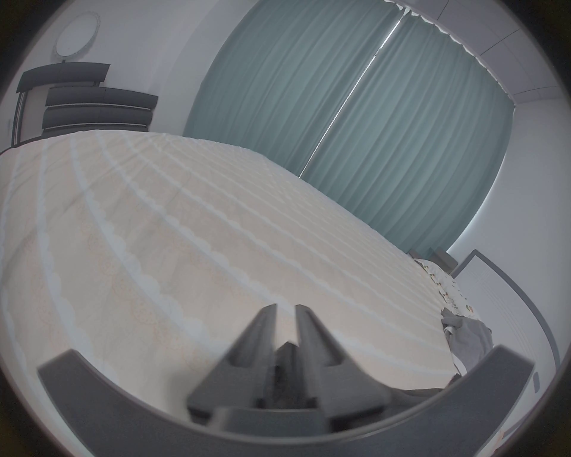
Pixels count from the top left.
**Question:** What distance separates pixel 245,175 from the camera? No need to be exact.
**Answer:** 48 cm

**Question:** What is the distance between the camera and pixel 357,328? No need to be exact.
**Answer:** 18 cm

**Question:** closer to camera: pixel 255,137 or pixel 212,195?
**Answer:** pixel 212,195

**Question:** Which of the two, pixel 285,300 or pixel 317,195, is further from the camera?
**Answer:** pixel 317,195

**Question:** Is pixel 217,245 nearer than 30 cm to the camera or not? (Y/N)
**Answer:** Y

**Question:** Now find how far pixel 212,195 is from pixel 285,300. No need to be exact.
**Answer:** 23 cm

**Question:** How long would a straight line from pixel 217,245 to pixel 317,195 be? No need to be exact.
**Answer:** 74 cm

